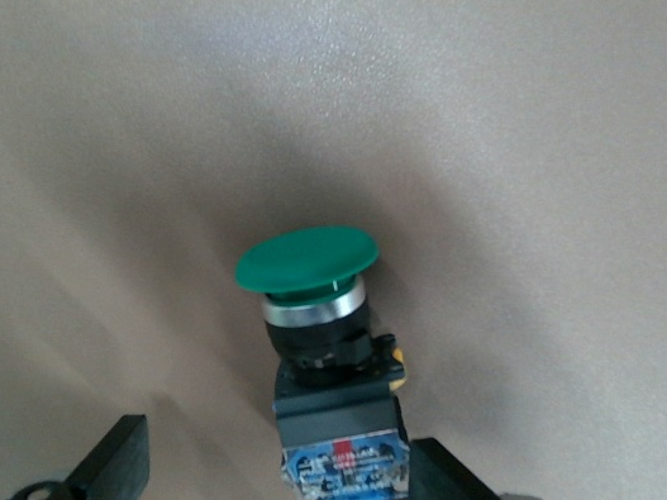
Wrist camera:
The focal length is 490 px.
Report the depth value at the surface at 177,457. [centimeters] Format: JSON

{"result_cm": 16.9}

Estimate how far from the lens the surface at 541,8 is. [centimeters] Format: JSON

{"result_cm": 13.7}

Compute the depth of the surface at 380,119 in camera coordinates. [centimeters] Format: JSON

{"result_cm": 14.3}

If I'm looking through this camera, how far away is the surface at 155,146 in centimeters? Format: JSON

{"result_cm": 14.4}

Work out how far the surface at 541,8 is from the surface at 236,131. [centimeters] Format: JSON

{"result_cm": 9.2}

what is distance between the surface at 155,146 and the surface at 635,296
[centimeters] Format: JSON

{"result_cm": 15.7}

depth of the surface at 635,296
[centimeters] Format: JSON

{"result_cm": 15.7}

